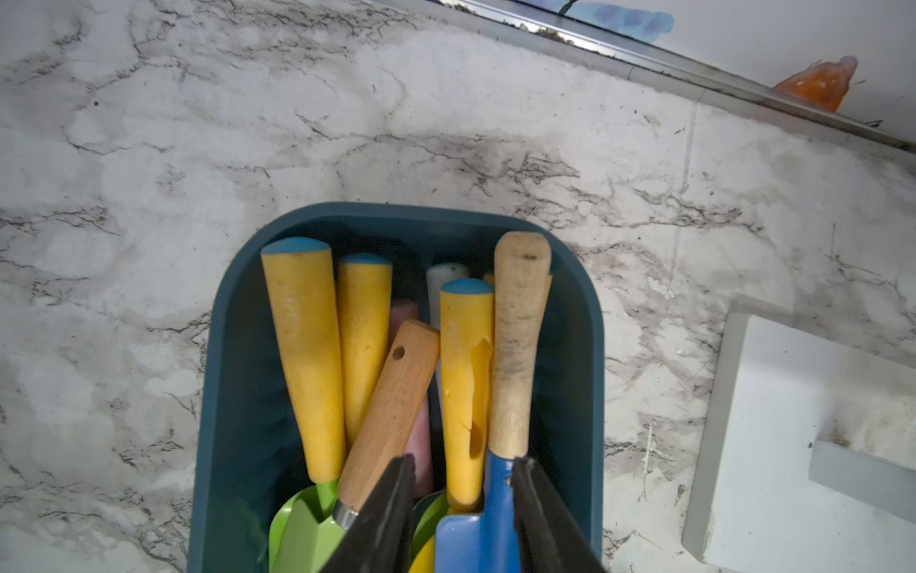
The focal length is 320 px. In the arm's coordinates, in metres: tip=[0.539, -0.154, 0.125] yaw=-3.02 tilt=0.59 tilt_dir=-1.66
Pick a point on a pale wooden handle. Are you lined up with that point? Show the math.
Pale wooden handle: pixel (405, 376)
Where the gripper would land: (446, 422)
Offset right in the image ~ -0.019 m
Offset up in the image ~ 0.019 m
Image right, in the arm's axes = (cos(yaw), sin(yaw)) = (cos(-3.02), sin(-3.02)) = (-0.993, -0.121)
Image up, in the arm's axes = (-sin(yaw), cos(yaw)) = (0.121, -0.993)
Move = offset right * image right + offset up * image up = -0.019 * (-0.993, -0.121) + 0.019 * (0.121, -0.993) = (0.021, -0.017) m
New position = tip + move = (0.539, -0.154) + (0.021, -0.017) = (0.560, -0.171) m
Distance to move = sqrt(0.021**2 + (-0.017)**2) = 0.027 m
Lined up (within 0.02 m)? 0.027 >= 0.02, so no
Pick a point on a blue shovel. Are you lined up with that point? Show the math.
Blue shovel: pixel (475, 540)
Where the gripper would land: (446, 422)
Offset right in the image ~ 0.013 m
Offset up in the image ~ -0.050 m
Image right, in the arm's axes = (cos(yaw), sin(yaw)) = (cos(-3.02), sin(-3.02)) = (-0.993, -0.121)
Image up, in the arm's axes = (-sin(yaw), cos(yaw)) = (0.121, -0.993)
Move = offset right * image right + offset up * image up = 0.013 * (-0.993, -0.121) + (-0.050) * (0.121, -0.993) = (-0.019, 0.048) m
New position = tip + move = (0.539, -0.154) + (-0.019, 0.048) = (0.520, -0.106) m
Distance to move = sqrt((-0.019)**2 + 0.048**2) = 0.052 m
Lined up (within 0.02 m)? 0.052 >= 0.02, so no
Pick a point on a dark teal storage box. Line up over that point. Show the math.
Dark teal storage box: pixel (249, 446)
Where the gripper would land: (446, 422)
Offset right in the image ~ -0.089 m
Offset up in the image ~ -0.009 m
Image right, in the arm's axes = (cos(yaw), sin(yaw)) = (cos(-3.02), sin(-3.02)) = (-0.993, -0.121)
Image up, in the arm's axes = (-sin(yaw), cos(yaw)) = (0.121, -0.993)
Move = offset right * image right + offset up * image up = -0.089 * (-0.993, -0.121) + (-0.009) * (0.121, -0.993) = (0.087, 0.020) m
New position = tip + move = (0.539, -0.154) + (0.087, 0.020) = (0.626, -0.134) m
Distance to move = sqrt(0.087**2 + 0.020**2) = 0.089 m
Lined up before moving (within 0.02 m)? 0.089 >= 0.02, so no
